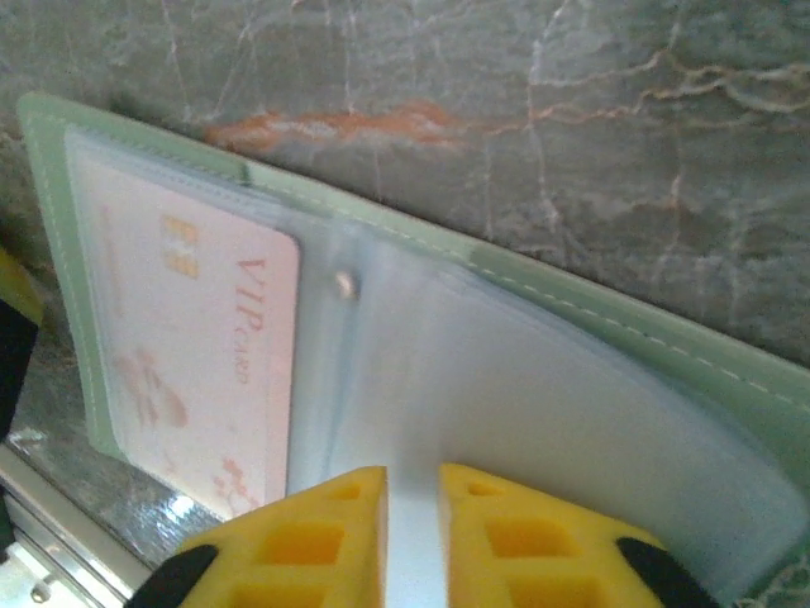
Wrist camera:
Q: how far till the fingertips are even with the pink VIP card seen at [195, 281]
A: 2.7 centimeters.
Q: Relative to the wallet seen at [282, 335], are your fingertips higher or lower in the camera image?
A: Lower.
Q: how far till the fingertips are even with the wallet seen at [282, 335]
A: 1.8 centimeters.
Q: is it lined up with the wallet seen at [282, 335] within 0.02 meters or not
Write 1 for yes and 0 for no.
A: 0
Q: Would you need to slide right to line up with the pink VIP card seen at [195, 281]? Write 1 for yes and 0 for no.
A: 0
